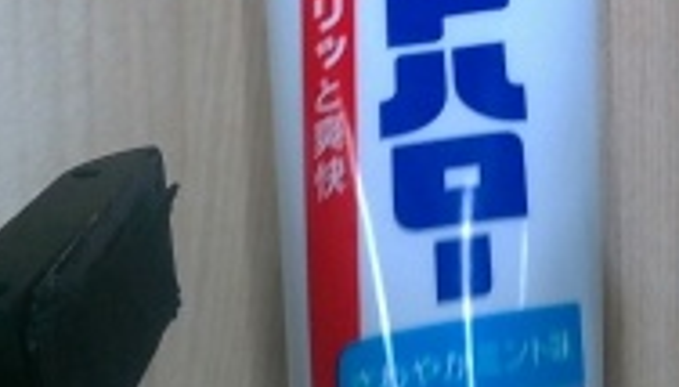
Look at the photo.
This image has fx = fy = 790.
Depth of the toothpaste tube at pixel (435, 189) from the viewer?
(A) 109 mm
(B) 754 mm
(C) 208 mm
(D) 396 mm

A

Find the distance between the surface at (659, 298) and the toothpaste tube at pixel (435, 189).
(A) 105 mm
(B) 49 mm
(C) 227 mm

B

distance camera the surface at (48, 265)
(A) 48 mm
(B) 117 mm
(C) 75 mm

C

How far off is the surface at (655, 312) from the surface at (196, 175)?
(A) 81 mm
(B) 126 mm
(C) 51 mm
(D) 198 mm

A

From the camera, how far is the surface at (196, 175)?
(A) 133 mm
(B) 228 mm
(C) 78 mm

A

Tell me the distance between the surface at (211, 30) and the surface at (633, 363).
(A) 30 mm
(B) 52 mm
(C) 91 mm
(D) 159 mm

C

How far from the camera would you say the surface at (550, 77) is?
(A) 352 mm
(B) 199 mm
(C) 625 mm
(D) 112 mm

D

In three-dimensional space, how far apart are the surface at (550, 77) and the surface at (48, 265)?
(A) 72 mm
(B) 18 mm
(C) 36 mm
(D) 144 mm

A

